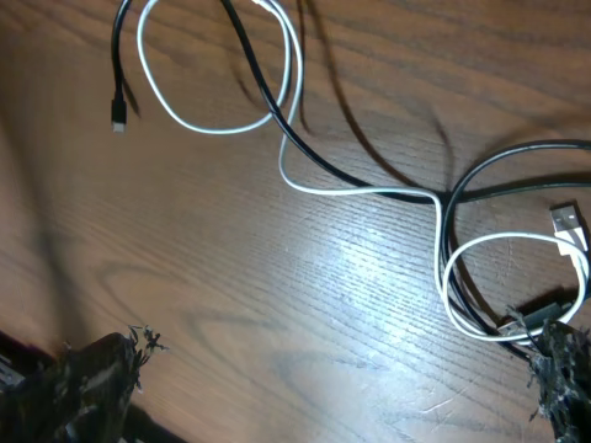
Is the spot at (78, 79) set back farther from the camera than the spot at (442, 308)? yes
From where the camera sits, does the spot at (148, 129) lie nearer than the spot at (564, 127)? no
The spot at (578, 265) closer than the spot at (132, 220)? yes
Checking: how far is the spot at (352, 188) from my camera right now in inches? 10.2 inches from the camera.
